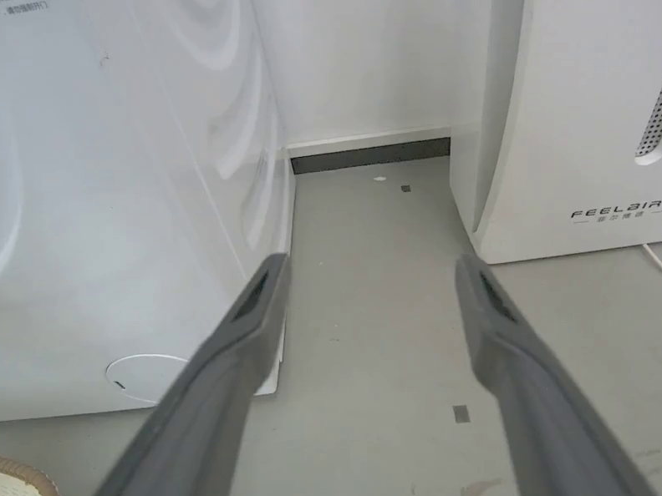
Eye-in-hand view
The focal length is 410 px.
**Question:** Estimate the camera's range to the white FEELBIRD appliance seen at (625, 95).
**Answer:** 40.1 centimetres.

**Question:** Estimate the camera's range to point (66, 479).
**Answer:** 49.2 centimetres.

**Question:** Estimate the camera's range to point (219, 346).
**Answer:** 8.4 centimetres.

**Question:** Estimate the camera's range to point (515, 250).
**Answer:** 58.8 centimetres.

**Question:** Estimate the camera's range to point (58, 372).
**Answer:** 45.6 centimetres.

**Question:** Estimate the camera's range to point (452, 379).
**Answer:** 50.8 centimetres.

